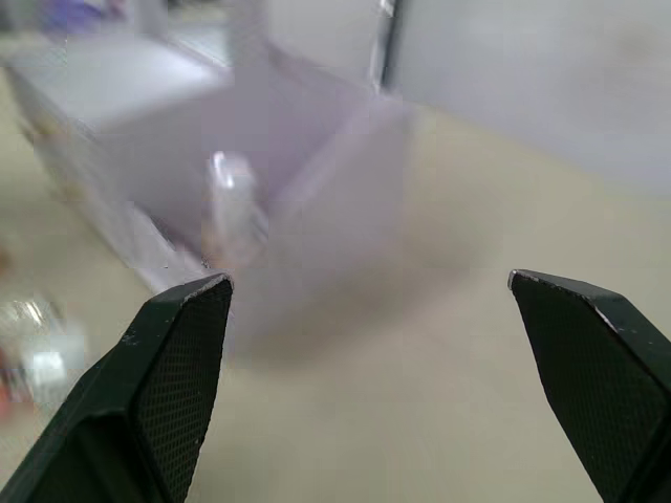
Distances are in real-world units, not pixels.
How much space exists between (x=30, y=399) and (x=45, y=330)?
0.050 metres

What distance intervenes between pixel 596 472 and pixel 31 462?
3.38 inches

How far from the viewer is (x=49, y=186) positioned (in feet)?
1.266

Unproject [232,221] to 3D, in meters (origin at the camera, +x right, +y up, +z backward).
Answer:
(-0.065, 0.016, -0.252)

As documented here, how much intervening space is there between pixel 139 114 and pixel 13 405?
0.191 meters

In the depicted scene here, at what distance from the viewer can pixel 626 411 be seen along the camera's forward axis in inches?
2.46

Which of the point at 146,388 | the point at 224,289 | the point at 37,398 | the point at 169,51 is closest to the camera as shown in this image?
the point at 146,388

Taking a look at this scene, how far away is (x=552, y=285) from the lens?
8.4cm

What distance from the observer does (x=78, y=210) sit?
366 mm

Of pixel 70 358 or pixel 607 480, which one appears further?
pixel 70 358

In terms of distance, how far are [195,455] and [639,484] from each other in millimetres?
72

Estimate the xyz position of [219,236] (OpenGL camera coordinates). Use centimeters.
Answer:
(-7.5, 0.7, -26.0)

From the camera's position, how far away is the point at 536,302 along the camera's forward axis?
0.295ft

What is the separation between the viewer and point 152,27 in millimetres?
379

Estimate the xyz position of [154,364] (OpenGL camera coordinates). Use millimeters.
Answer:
(-27, -17, -60)

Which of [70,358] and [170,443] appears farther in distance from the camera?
[70,358]

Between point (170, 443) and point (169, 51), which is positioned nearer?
point (170, 443)

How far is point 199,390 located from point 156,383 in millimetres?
18

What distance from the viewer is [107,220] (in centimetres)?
32.3

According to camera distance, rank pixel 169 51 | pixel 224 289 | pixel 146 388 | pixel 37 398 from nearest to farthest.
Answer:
pixel 146 388
pixel 224 289
pixel 37 398
pixel 169 51

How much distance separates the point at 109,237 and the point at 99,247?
0.012 meters

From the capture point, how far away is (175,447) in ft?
0.214

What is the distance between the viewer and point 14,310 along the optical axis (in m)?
0.281
